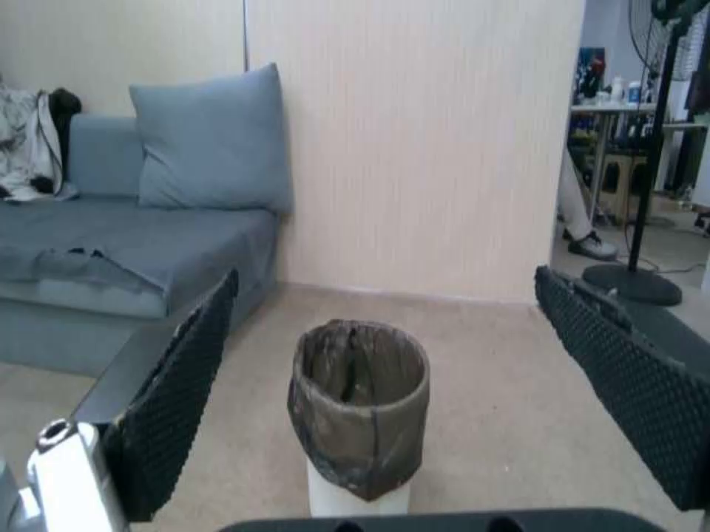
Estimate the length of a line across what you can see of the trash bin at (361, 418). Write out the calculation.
True size ≈ 22.8 cm
Edges: (291, 418), (425, 418)
Apparent size = 425 - 291 = 134 px
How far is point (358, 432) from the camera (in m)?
0.55
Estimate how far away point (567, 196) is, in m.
2.27
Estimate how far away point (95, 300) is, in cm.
95.0
